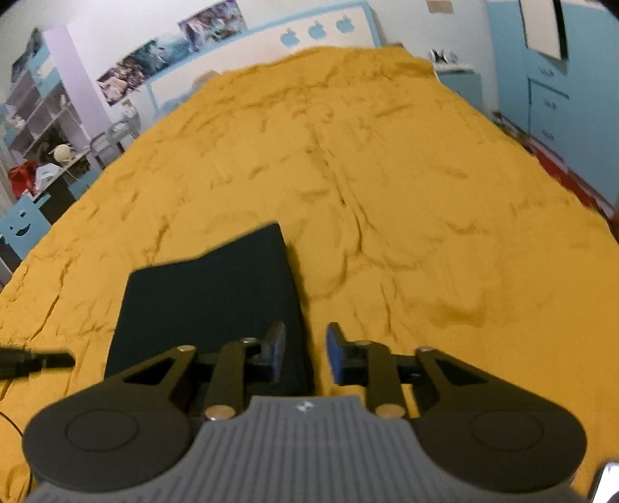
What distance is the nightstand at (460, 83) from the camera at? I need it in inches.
43.2 in
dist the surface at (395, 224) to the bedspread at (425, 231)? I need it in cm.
3.8 cm
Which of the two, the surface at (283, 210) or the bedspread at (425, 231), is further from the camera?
the surface at (283, 210)
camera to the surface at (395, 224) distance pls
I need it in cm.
31.2 cm
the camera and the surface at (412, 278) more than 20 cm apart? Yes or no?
yes
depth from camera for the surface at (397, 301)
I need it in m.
0.244 m
